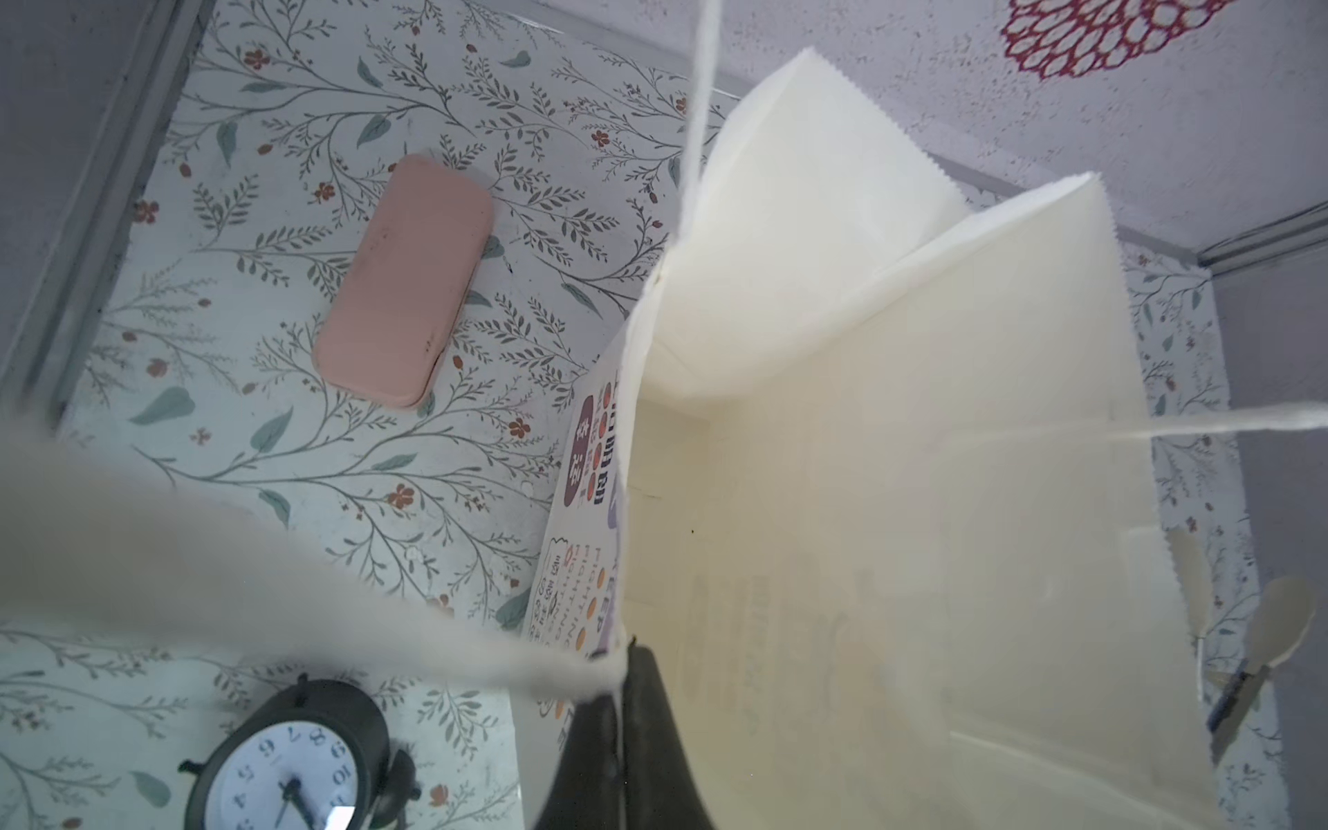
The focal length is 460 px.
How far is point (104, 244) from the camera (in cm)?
30.4
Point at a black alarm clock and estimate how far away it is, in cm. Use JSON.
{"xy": [301, 770], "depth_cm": 25.6}
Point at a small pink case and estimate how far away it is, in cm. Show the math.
Position in the image: (380, 344)
Opposite edges: (359, 396), (458, 174)
Apparent size = √((458 - 359)² + (396 - 174)²) = 243 px
Physical size ≈ 16.1 cm
Distance from the camera = focal length × physical size / apparent size = 460 × 16.1 / 243 = 30.5 cm
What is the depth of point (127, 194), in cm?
31.2
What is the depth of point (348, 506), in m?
0.309
